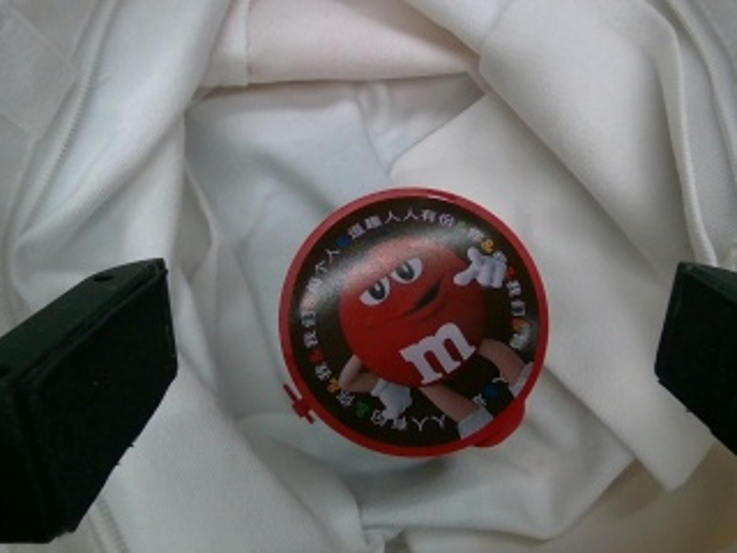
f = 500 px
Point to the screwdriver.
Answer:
screwdriver not found
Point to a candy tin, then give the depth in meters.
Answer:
(415, 323), 0.116 m
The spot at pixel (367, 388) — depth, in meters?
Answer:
0.115 m
